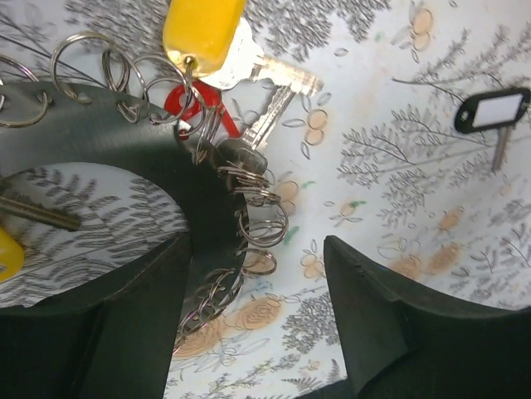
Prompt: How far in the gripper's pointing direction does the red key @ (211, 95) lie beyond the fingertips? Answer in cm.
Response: 2.6 cm

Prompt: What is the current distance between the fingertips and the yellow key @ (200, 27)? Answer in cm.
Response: 8.9 cm

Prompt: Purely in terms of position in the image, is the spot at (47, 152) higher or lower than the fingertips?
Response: Higher

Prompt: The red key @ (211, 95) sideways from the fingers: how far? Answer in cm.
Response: Left 1.7 cm

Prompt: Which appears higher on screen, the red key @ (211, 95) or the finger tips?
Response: The red key @ (211, 95)

